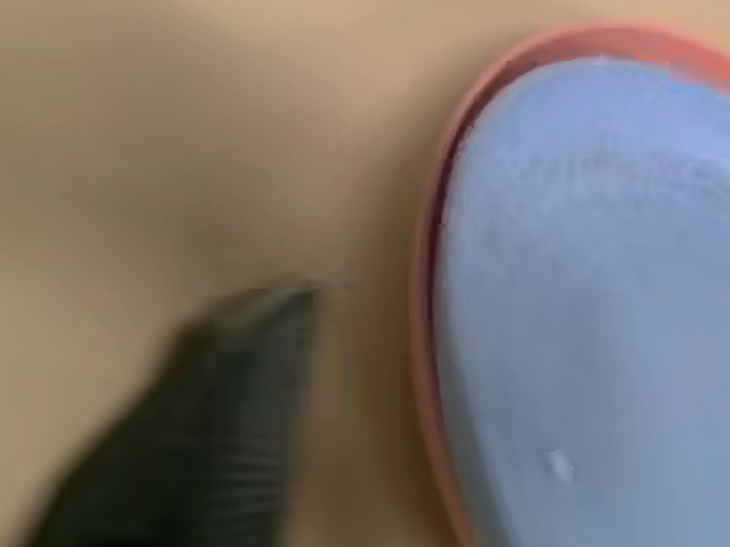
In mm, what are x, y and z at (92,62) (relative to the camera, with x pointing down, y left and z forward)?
(-41, 52, 163)

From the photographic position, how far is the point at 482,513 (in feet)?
0.414

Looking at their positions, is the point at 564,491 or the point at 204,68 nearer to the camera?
the point at 564,491

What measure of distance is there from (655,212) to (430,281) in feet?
0.279

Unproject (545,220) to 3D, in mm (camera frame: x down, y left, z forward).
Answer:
(-12, -43, 185)

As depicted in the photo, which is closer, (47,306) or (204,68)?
(47,306)

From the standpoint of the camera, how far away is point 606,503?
0.475ft

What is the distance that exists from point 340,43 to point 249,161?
1.86 inches

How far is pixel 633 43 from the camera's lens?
0.736ft

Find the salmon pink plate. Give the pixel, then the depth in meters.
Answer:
(438,245), 0.148 meters

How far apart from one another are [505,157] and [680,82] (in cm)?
8.5

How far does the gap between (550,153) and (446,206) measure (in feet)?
0.185

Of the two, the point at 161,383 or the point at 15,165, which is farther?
the point at 15,165

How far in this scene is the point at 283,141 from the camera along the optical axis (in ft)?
0.570

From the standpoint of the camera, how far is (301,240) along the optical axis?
163 mm

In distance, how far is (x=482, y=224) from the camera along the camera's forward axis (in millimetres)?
172

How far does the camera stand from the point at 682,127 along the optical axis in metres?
0.221

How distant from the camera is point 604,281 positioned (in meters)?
0.185
